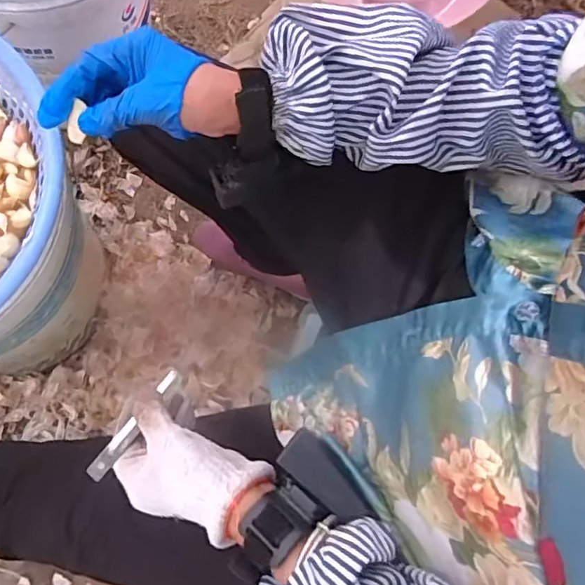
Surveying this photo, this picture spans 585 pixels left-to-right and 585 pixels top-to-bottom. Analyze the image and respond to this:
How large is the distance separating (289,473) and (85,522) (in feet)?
0.73

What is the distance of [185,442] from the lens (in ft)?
1.35

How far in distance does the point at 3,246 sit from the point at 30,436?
0.41m

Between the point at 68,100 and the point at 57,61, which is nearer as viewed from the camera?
the point at 68,100

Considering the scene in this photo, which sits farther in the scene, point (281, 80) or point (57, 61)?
point (57, 61)

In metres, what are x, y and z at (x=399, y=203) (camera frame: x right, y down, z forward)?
(0.074, -0.070, 0.428)

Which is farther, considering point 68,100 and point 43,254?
point 43,254

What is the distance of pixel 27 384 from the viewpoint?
0.75 m

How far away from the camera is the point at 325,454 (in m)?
0.43

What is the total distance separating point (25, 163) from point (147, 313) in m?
0.32

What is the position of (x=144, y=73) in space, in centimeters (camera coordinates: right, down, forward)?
(-10.4, -15.2, 34.4)

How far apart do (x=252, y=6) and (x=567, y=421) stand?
3.111ft

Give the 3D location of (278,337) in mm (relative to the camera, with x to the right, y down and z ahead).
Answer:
(-32, 61, 824)

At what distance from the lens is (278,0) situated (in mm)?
975

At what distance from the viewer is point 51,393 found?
2.454 feet

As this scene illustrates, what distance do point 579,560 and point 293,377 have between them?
0.903 feet

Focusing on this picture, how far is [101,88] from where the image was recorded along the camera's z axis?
373 millimetres

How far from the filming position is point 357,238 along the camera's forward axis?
0.43 metres

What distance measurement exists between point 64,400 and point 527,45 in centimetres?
69.1

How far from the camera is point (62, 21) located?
0.59 m

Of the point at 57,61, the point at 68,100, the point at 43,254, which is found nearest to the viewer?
the point at 68,100

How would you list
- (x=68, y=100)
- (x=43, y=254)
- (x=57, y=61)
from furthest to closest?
(x=57, y=61) > (x=43, y=254) > (x=68, y=100)

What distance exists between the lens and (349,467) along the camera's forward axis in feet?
1.40
